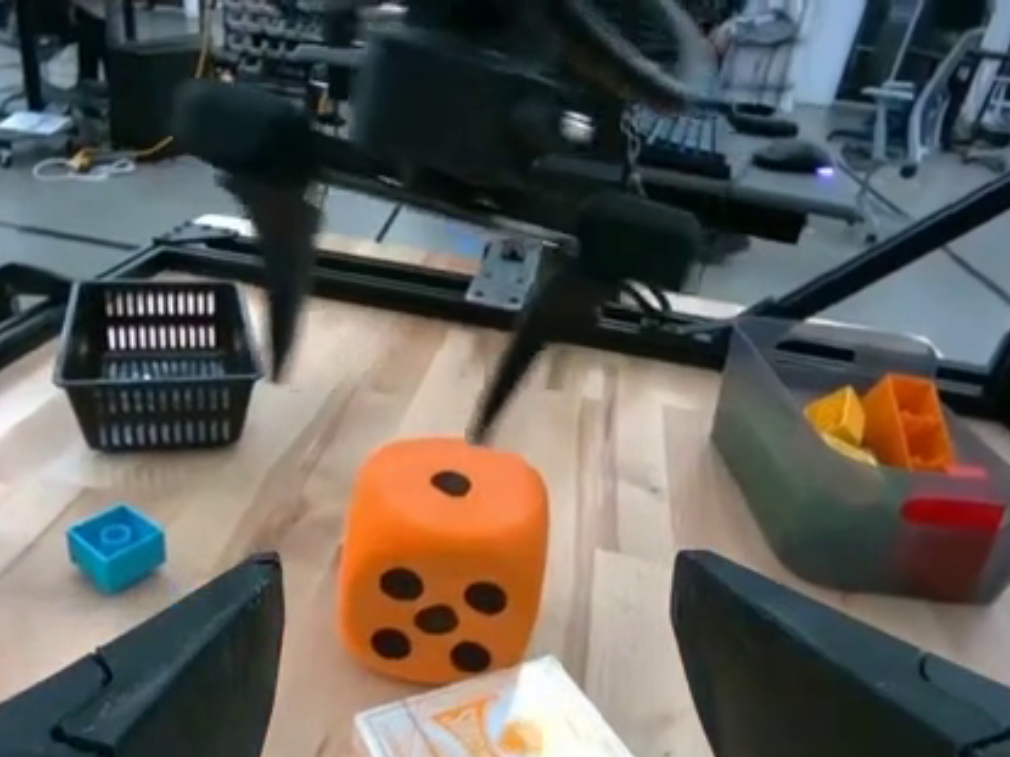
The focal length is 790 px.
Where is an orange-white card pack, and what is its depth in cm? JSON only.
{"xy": [495, 755], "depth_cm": 28.8}
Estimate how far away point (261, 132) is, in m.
0.268
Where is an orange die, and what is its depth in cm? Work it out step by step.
Location: (446, 514)
Endpoints: (342, 550), (542, 572)
Span in pixels = √((542 - 342)² + (572 - 550)²) = 201 px
Real span ≈ 7.9 cm
Depth = focal length · real span / span in pixels = 790 · 7.9 / 201 = 31.0 cm
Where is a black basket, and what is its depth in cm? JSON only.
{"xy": [127, 324], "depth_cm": 55.6}
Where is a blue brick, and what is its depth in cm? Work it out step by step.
Location: (118, 546)
Endpoints: (82, 566), (158, 527)
Span in pixels = √((158 - 82)² + (566 - 527)²) = 85 px
Real span ≈ 3.7 cm
Depth = focal length · real span / span in pixels = 790 · 3.7 / 85 = 34.4 cm
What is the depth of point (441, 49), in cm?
21.9
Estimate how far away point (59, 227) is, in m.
3.296
